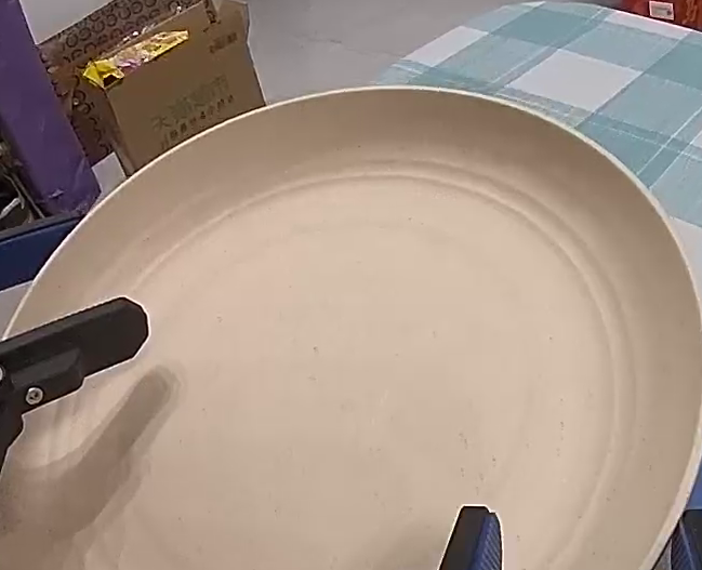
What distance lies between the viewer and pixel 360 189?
0.705 ft

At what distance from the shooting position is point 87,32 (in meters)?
1.512

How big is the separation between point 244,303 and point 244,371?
0.076 feet

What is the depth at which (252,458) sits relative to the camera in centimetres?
17.4

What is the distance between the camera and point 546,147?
18.1 cm

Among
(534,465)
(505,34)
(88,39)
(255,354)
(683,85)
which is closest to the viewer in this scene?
(534,465)

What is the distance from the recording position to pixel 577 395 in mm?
149

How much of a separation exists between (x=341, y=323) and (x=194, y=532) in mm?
71

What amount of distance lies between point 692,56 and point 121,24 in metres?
1.492

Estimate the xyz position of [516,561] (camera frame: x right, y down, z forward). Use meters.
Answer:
(0.034, 0.060, 0.132)

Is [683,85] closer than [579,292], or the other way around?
[579,292]

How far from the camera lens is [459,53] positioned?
0.537 m

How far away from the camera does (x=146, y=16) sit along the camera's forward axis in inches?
62.81

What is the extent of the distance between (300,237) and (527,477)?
106 millimetres

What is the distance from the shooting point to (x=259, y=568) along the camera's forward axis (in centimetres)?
15.4

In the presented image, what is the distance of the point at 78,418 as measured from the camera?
192 mm

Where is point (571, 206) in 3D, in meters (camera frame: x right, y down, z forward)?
(0.060, -0.022, 0.176)

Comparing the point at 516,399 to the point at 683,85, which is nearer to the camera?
the point at 516,399

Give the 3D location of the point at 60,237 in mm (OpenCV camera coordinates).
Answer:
(-100, -18, 209)

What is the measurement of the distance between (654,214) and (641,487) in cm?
6.7

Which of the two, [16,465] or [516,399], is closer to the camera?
[516,399]

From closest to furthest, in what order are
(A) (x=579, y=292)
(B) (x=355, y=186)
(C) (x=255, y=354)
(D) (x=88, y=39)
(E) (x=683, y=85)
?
(A) (x=579, y=292) < (C) (x=255, y=354) < (B) (x=355, y=186) < (E) (x=683, y=85) < (D) (x=88, y=39)

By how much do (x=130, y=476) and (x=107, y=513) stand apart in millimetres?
13
